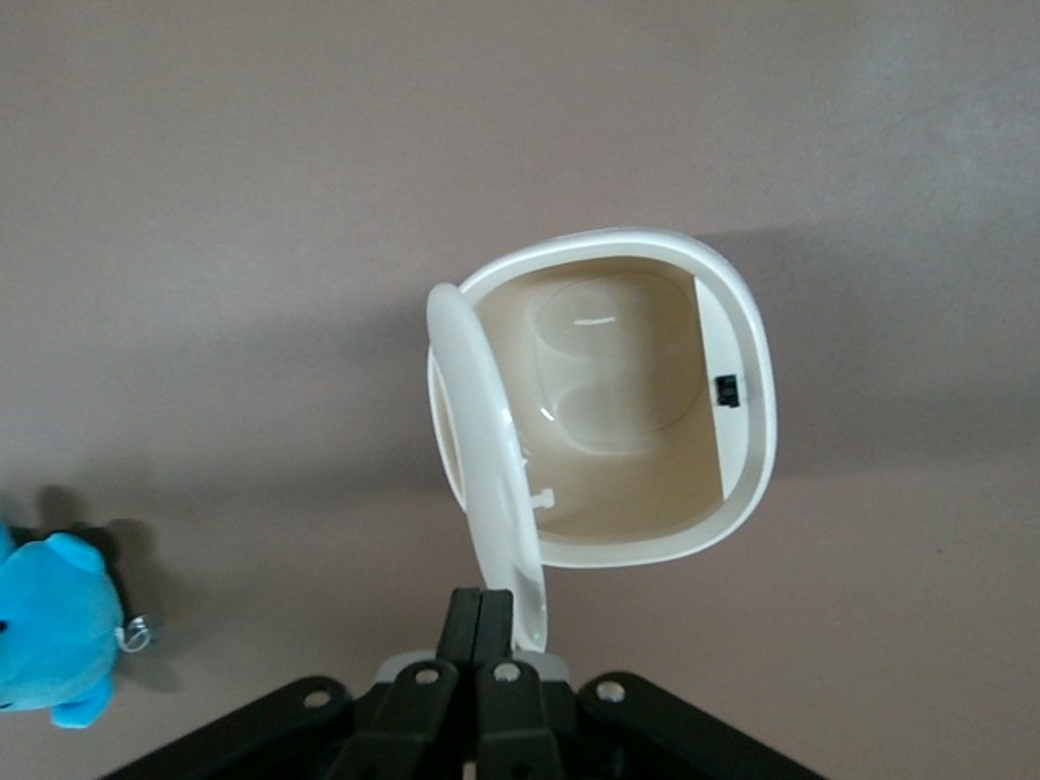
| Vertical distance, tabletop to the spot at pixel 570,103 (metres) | 0.00 |
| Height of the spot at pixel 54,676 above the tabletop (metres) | 0.05 |
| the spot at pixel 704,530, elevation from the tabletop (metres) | 0.13 |
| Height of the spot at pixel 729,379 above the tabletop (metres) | 0.13 |
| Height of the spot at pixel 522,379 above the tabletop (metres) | 0.02 |
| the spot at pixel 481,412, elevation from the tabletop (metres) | 0.20 |
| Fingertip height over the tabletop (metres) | 0.23 |
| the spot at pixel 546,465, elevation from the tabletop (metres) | 0.03 |
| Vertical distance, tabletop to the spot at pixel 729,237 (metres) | 0.00 |
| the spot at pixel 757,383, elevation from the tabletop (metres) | 0.13 |
